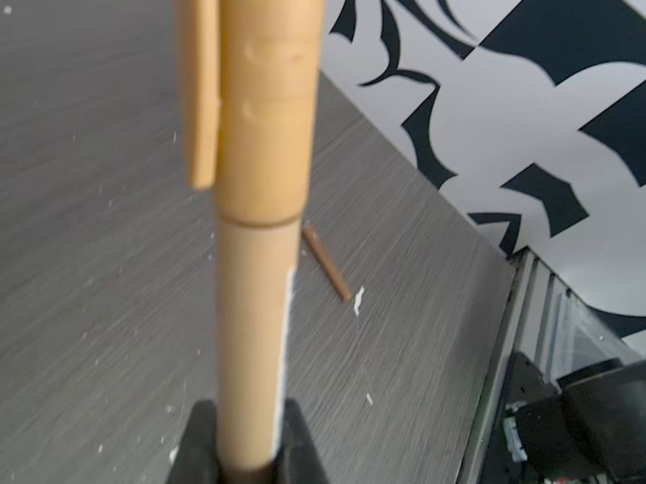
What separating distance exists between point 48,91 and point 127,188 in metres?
0.12

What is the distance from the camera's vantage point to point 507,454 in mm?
485

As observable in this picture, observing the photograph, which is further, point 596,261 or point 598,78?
point 596,261

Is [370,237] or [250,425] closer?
[250,425]

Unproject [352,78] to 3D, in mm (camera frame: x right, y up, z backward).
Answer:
(46, 260, -739)

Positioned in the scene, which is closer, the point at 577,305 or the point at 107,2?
the point at 107,2

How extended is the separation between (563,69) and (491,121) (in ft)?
0.34

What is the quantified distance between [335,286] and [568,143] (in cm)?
40.3

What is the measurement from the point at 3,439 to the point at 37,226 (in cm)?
13.7

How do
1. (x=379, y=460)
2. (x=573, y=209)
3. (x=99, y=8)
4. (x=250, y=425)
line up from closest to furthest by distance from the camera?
(x=250, y=425) → (x=379, y=460) → (x=99, y=8) → (x=573, y=209)

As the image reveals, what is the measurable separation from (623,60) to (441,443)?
0.47m

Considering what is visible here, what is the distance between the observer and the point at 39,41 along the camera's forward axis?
15.19 inches

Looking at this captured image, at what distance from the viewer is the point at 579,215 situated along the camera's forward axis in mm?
697

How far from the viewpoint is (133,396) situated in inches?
11.90

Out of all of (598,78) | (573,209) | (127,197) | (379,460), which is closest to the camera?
(127,197)

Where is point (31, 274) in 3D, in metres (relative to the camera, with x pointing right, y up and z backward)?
(-0.209, -0.023, -0.291)

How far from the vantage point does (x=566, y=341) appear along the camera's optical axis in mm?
666

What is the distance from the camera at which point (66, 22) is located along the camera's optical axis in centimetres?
41.8

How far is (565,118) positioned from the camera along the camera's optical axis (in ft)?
2.11

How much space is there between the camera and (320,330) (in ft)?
1.41

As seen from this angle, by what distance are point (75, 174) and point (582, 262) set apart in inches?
27.27

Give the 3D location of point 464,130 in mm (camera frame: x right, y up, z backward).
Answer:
(206, 163, -704)

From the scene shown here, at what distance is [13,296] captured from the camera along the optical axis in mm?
278
